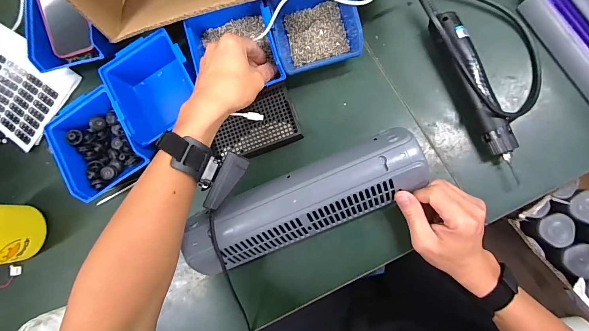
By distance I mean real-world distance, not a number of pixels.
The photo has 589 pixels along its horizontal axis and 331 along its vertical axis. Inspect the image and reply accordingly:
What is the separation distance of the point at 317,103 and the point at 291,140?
0.069 meters

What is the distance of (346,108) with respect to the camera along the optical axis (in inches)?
17.87

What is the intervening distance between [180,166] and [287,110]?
19.0 centimetres

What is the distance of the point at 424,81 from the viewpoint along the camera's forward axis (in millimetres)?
440

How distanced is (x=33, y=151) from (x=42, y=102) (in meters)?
0.088

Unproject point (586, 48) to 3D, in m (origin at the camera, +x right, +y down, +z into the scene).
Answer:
(0.362, -0.145, 0.388)

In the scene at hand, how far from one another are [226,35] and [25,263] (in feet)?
1.672

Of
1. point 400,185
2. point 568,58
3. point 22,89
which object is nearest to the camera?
point 400,185

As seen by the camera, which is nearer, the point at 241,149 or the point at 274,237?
the point at 274,237

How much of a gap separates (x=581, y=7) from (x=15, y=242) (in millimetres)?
835

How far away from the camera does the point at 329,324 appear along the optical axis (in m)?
0.553

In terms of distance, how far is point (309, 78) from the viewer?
463mm

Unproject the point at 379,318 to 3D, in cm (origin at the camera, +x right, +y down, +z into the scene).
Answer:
(14.0, 25.3, 51.6)

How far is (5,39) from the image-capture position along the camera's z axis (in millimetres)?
564

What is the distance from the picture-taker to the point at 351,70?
0.455 meters

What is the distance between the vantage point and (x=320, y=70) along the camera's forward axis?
46.3 centimetres

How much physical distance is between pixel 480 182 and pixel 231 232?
1.077 ft

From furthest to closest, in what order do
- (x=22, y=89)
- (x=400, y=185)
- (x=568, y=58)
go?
(x=22, y=89)
(x=568, y=58)
(x=400, y=185)

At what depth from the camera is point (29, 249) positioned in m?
0.501

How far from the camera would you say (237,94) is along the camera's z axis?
0.360 meters

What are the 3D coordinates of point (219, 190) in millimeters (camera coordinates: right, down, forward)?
(-85, 28, 352)

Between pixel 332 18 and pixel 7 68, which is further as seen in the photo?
pixel 7 68

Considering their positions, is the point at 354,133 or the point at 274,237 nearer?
the point at 274,237
